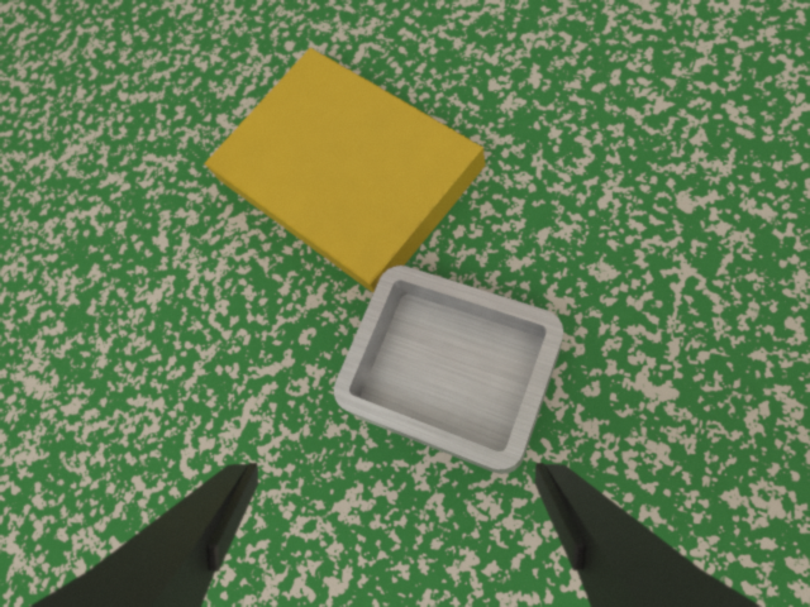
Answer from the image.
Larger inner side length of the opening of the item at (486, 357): 6.3 cm
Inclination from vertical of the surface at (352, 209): 90 degrees
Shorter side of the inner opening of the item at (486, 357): 5.0 cm
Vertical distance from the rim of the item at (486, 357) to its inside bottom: 1.7 cm
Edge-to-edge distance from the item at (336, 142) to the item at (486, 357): 0.5 cm
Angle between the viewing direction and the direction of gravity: 22 degrees
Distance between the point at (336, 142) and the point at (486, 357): 12.0 cm
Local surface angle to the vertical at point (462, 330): 90 degrees
